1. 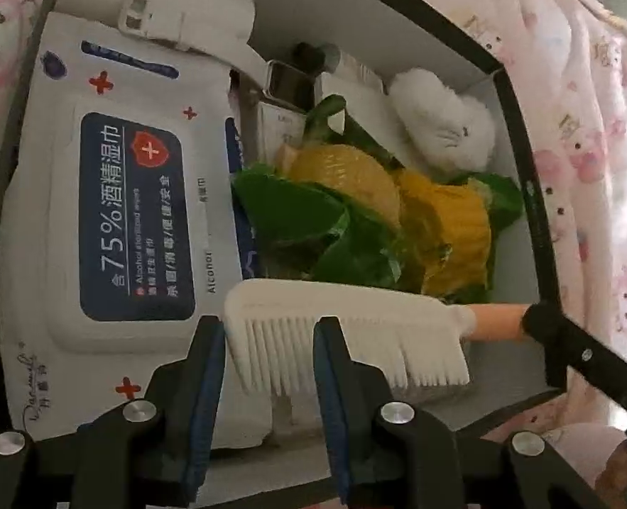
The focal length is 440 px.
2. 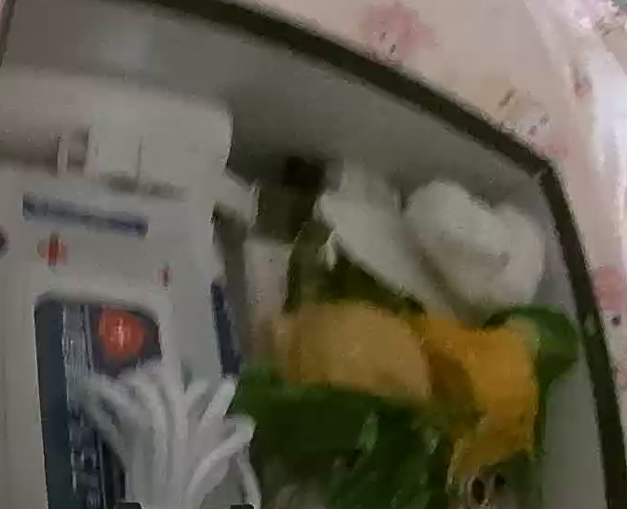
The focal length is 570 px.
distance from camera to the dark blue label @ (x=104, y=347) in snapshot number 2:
16.3cm
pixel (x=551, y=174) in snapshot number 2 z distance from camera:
32.3cm
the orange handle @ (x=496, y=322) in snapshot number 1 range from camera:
19.3cm
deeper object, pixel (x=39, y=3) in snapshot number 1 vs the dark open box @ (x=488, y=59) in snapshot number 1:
The dark open box @ (x=488, y=59) in snapshot number 1
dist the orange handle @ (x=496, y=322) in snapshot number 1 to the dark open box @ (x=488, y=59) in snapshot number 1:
19.8cm
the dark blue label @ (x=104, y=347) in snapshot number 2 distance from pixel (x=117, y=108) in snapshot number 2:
9.5cm
